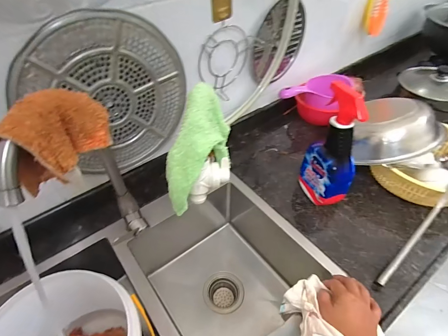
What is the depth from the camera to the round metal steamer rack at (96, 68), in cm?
55.4
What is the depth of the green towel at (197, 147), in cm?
46.7
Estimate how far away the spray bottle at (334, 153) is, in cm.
57.5
